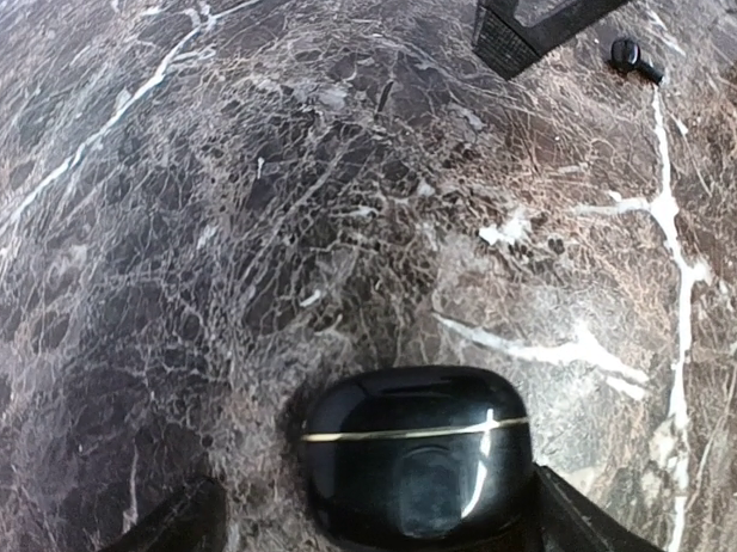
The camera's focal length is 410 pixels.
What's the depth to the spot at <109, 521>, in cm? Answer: 9.0
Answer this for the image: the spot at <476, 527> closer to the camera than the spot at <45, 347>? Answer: yes
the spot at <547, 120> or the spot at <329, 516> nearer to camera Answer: spot at <329, 516>
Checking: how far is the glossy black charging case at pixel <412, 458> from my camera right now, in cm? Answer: 7.9
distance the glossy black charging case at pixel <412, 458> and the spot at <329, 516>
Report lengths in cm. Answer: 2.3
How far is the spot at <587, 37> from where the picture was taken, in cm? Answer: 16.2
